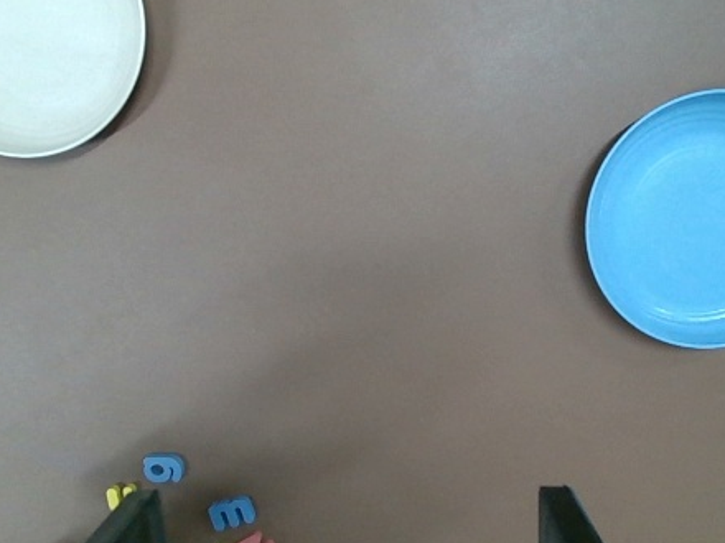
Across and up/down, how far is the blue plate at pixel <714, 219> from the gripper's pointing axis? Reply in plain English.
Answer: Move the gripper 10.5 inches right and 2.2 inches up.
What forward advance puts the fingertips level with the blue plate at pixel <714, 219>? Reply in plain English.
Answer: Something like 13.5 inches.
